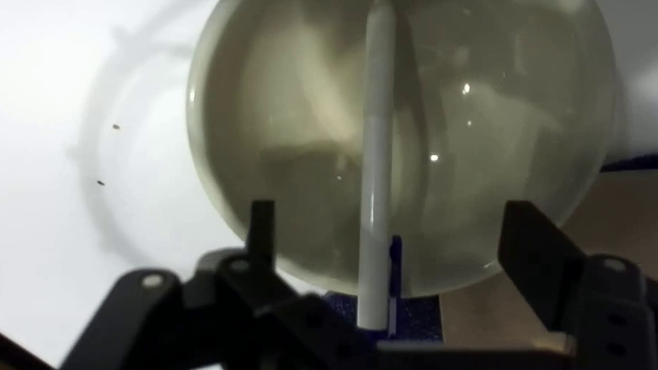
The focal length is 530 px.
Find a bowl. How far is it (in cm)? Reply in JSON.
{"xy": [505, 67], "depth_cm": 18.2}
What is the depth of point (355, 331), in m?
0.092
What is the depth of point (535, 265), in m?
0.140
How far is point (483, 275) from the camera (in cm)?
18.5
